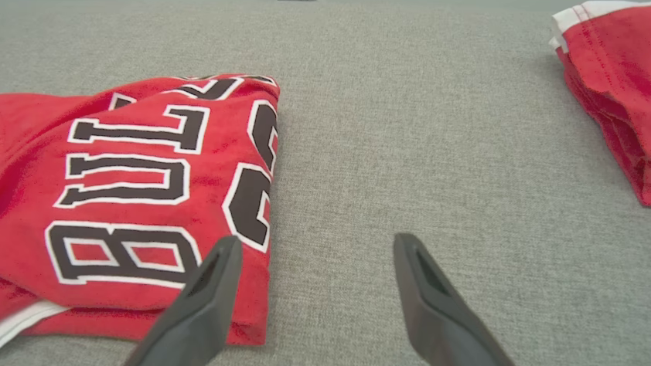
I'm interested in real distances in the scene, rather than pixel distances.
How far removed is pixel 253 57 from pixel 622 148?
240mm

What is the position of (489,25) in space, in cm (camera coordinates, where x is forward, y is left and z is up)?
(32.4, -13.3, 12.7)

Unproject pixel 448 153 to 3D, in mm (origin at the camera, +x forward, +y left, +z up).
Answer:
(218, -68, 16)

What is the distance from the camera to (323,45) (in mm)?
298

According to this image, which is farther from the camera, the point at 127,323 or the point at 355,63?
the point at 355,63

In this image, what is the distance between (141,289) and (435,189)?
0.15 metres

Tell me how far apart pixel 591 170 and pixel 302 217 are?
0.521 feet

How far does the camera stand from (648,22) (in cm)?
23.0

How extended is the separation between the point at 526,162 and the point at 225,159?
0.16m

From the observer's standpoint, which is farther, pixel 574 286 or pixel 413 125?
pixel 413 125

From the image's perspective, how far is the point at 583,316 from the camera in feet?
0.52

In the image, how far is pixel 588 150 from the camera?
8.76 inches

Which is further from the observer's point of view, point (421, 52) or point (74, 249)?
point (421, 52)

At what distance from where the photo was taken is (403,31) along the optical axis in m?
0.32

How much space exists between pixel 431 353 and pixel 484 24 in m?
0.32

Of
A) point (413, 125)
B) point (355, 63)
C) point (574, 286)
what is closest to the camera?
point (574, 286)

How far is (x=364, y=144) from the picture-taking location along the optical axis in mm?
223

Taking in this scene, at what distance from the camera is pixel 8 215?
5.88 inches

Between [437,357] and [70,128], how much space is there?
0.18m

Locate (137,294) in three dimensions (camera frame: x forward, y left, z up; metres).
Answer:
(0.139, 0.073, -0.043)

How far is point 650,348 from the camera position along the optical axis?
15.1 cm

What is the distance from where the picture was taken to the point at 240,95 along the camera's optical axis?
0.634 ft

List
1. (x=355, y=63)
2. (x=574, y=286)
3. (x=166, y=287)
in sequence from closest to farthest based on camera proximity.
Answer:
(x=166, y=287) < (x=574, y=286) < (x=355, y=63)
